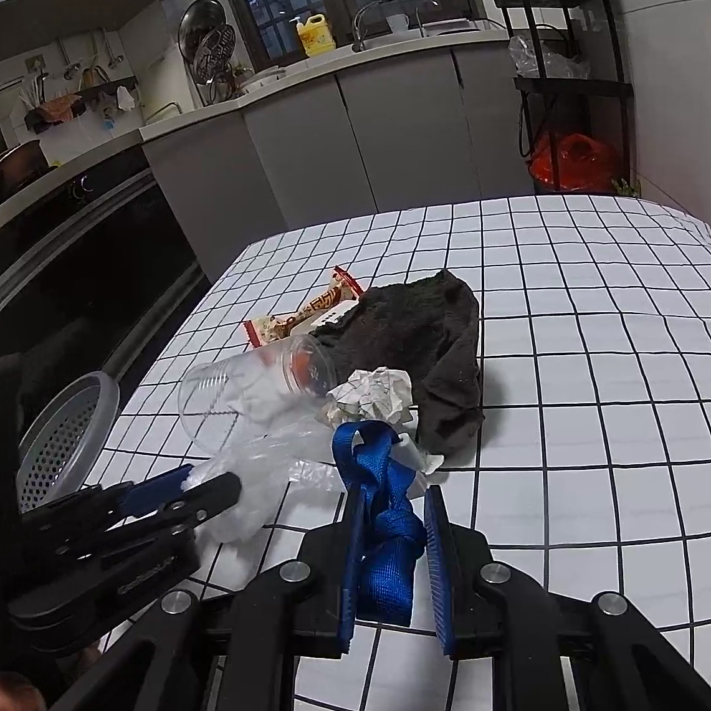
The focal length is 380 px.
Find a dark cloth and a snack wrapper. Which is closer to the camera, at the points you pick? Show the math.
Dark cloth: pixel (420, 328), depth ≈ 23.7 cm
Snack wrapper: pixel (267, 328), depth ≈ 32.2 cm
Depths: 23.7 < 32.2
Closer to the camera: dark cloth
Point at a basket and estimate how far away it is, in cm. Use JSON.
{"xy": [73, 423], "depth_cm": 45.3}
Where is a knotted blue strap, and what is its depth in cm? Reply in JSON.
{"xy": [392, 530], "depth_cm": 11.3}
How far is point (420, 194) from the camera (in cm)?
112.0
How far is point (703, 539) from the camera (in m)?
0.145
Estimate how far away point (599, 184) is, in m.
0.670
